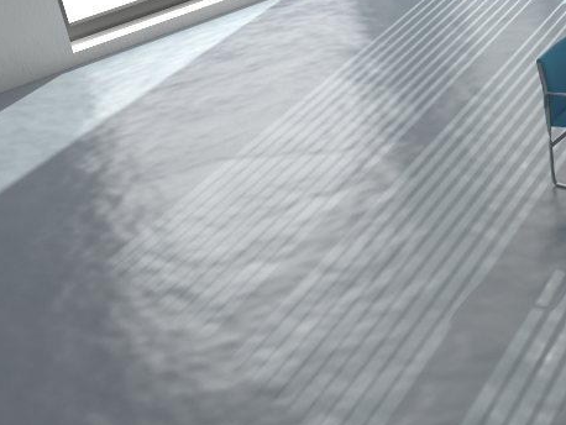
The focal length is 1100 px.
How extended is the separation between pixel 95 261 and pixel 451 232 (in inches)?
74.8

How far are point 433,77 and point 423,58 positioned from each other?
0.37 metres

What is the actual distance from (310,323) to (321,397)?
558 millimetres

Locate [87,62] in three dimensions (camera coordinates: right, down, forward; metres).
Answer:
(-1.53, -1.18, 8.85)

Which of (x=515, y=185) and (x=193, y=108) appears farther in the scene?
(x=193, y=108)

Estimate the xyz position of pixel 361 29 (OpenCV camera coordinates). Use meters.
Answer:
(0.60, -1.40, 8.39)

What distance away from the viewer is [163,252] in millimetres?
5877

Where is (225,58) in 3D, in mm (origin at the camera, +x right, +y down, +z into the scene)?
(-425, -1155, 8355)

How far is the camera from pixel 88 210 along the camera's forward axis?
650 cm

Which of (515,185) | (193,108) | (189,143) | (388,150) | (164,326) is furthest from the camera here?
(193,108)

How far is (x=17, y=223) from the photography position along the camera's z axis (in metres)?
6.53

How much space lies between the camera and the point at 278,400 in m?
4.56

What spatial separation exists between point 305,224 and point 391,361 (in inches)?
54.3

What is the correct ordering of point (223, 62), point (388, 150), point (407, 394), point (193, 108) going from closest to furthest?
point (407, 394) → point (388, 150) → point (193, 108) → point (223, 62)

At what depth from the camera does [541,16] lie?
7.93m

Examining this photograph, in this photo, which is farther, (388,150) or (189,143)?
(189,143)

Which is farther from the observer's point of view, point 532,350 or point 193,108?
point 193,108

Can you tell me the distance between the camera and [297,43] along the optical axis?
27.4ft

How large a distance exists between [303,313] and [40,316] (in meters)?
1.36

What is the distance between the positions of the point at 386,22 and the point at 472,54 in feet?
3.59

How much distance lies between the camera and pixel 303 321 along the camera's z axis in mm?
5044

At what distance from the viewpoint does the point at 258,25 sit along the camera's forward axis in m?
8.90

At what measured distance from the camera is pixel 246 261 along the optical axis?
5.63 metres
